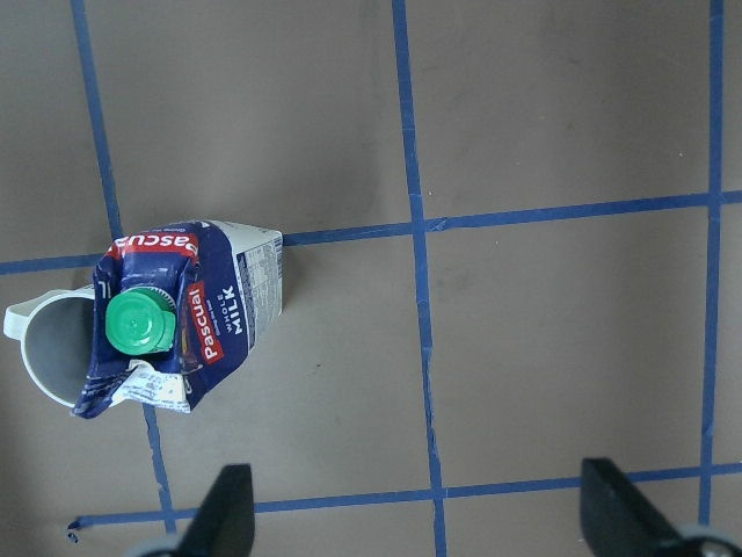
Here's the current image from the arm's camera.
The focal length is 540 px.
Tell me the gap between the fingertips and the green cap seen at x=140, y=318. 15.5 cm.
